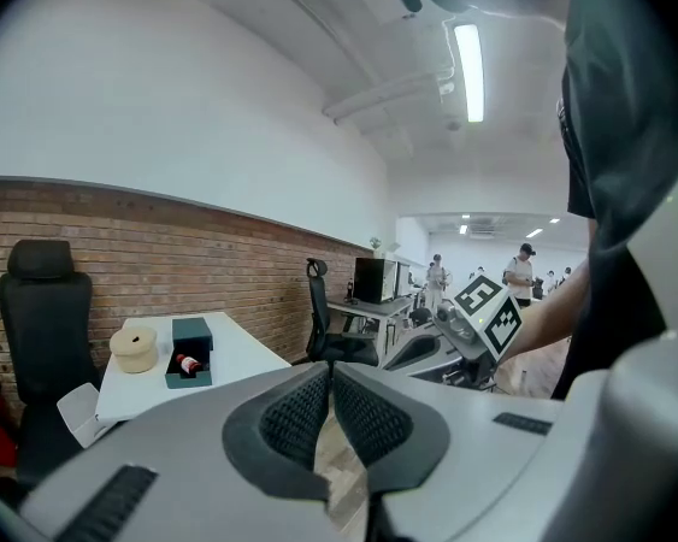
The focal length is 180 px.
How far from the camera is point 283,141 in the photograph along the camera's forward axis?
1.302 metres

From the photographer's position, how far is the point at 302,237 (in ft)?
5.779

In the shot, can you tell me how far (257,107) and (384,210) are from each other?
255.7 cm

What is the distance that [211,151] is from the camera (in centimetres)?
86.1

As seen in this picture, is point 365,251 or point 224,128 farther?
point 365,251

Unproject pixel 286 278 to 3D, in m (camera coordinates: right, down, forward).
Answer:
(-0.486, 0.073, 1.624)

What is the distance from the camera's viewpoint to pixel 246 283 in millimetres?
1295

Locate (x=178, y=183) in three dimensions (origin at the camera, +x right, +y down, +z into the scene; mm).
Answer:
(-884, -493, 743)

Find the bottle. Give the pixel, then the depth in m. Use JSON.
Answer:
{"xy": [189, 363], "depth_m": 0.416}

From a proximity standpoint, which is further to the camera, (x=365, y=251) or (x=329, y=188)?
(x=365, y=251)

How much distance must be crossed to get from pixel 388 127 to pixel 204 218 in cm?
260.9

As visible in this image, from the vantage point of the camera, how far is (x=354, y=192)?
7.459ft

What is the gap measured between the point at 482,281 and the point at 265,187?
1.413 metres

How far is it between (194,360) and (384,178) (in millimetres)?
3550

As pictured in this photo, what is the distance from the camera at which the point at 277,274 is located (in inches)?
60.76

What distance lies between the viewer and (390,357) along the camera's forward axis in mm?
242

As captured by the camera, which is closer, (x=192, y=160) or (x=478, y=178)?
(x=192, y=160)

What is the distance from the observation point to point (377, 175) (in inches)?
110.59
